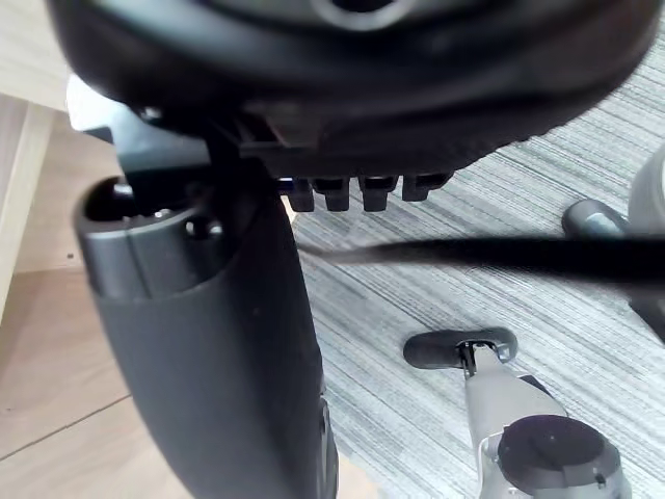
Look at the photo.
viewer distance to the surface at 295,366 (mm): 75
the surface at 426,160 vs the surface at 380,294 closest: surface at 426,160
extra depth of the surface at 611,325 over the surface at 525,423 (mm): 200
depth at the surface at 526,351 (mm): 532
the surface at 583,446 range from camera (mm): 249
